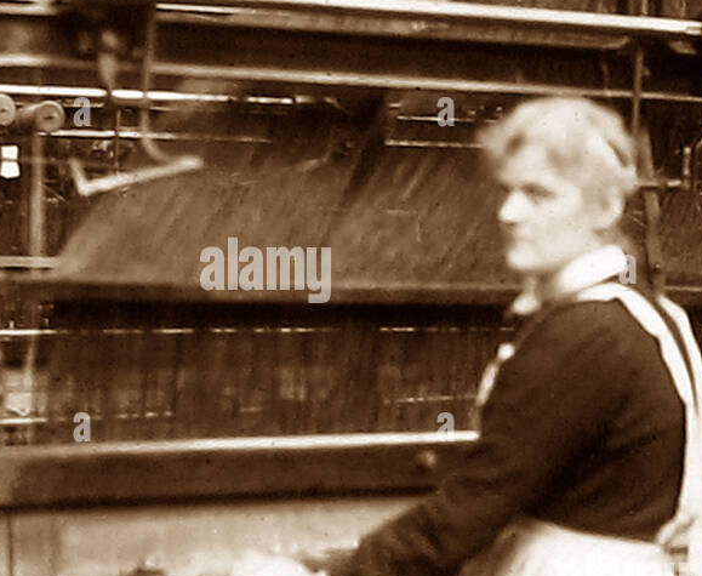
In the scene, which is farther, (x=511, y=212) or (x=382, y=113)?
(x=382, y=113)

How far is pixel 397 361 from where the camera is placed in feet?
10.9

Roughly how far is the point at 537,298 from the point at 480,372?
903 mm

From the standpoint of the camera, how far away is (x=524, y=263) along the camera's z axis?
2552 millimetres

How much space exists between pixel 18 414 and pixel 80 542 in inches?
46.2

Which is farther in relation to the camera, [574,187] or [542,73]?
[542,73]

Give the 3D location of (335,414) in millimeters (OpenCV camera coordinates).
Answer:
(-27, 216, 3227)

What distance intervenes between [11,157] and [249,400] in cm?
147

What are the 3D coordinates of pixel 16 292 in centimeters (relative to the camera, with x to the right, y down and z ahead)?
(-54, 1, 302)

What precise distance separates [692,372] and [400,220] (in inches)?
34.7

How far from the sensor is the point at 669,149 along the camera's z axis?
367 centimetres

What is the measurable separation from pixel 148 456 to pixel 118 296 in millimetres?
261

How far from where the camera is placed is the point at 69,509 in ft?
9.50

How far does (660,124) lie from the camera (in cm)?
364

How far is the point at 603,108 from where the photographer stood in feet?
10.9

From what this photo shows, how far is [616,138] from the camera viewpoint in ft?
8.61

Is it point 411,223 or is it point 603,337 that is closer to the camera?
point 603,337

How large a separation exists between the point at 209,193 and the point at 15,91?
1.04 m

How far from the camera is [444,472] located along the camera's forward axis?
318 cm

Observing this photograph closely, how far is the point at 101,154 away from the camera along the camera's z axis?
434 cm

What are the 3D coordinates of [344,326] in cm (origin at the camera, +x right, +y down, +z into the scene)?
(-1, 7, 328)
